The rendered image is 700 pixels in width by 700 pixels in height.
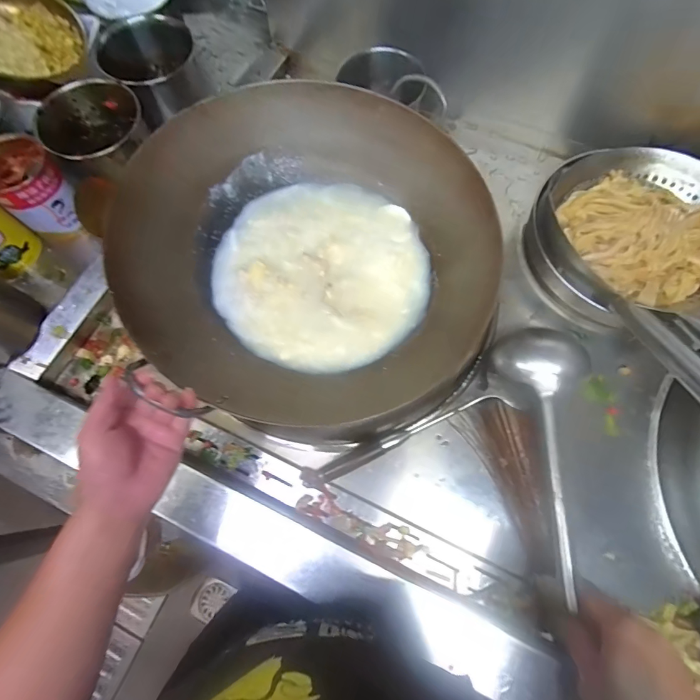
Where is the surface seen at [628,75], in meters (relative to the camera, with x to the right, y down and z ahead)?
(0.501, -0.494, 0.689)

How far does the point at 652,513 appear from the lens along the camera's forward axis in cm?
51.5

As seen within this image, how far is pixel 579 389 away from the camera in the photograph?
583 millimetres

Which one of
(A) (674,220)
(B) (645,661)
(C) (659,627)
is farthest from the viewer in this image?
(A) (674,220)

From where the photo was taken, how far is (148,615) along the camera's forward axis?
1126 millimetres

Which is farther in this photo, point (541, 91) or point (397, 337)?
point (541, 91)

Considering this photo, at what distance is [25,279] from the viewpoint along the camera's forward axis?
0.630 meters

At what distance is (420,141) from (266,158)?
23.4 centimetres

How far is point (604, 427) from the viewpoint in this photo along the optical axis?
562 mm

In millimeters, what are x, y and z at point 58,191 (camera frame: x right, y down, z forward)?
(-421, -228, 554)

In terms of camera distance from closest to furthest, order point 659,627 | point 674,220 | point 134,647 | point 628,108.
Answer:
1. point 659,627
2. point 674,220
3. point 628,108
4. point 134,647

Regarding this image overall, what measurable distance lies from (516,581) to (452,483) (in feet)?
0.482

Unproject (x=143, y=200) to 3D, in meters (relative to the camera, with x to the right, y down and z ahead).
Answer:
(-0.261, -0.188, 0.483)

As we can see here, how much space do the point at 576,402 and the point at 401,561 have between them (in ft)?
1.144

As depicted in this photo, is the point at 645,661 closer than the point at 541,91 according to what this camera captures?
Yes

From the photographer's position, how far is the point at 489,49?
76.5 cm

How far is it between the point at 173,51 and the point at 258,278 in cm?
42.9

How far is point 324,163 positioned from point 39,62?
513 mm

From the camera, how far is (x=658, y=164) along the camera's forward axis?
600mm

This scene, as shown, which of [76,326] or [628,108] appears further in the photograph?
[628,108]

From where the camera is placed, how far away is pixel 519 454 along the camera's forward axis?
1.675ft

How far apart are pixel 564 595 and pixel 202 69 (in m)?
0.995

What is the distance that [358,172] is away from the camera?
2.000ft
